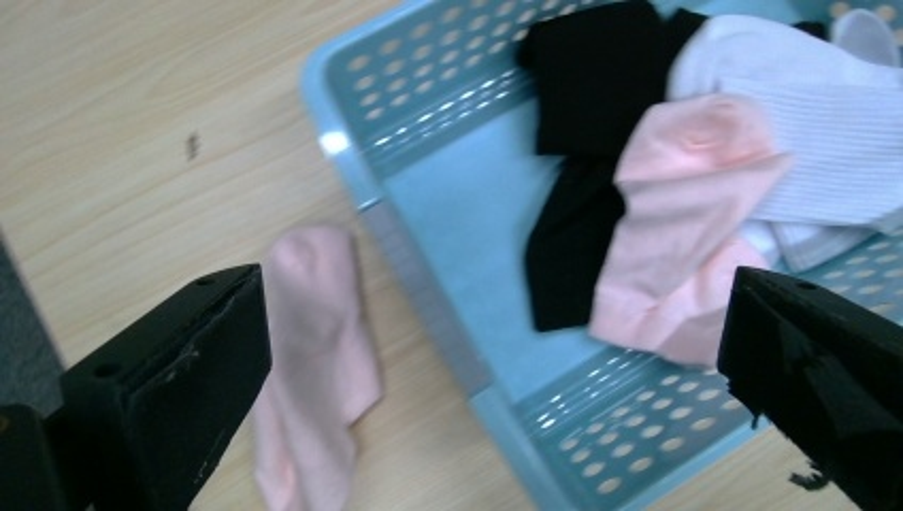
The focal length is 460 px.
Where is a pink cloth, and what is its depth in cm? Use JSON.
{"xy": [701, 167], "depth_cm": 23.6}
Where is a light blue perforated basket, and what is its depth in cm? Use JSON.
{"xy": [610, 422], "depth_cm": 22.4}
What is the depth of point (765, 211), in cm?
24.6
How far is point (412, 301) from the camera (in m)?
0.171
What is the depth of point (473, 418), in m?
0.248
